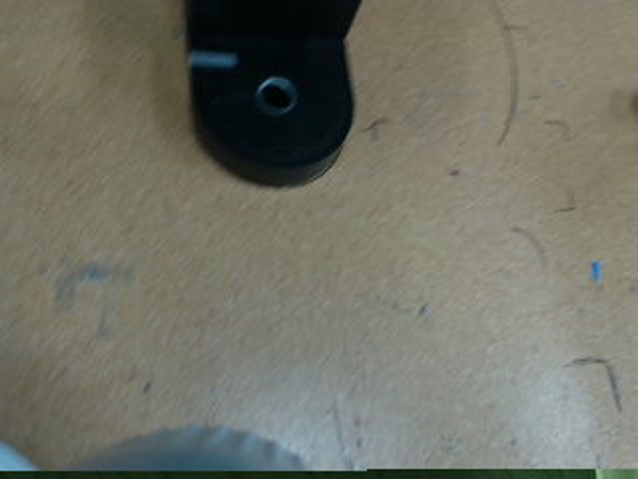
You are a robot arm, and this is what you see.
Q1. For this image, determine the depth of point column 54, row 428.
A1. 356 mm

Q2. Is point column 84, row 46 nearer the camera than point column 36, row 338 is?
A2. no

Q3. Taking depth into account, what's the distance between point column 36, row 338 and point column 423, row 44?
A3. 380 mm

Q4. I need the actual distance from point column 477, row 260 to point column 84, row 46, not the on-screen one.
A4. 331 mm

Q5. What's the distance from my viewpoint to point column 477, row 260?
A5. 471 mm

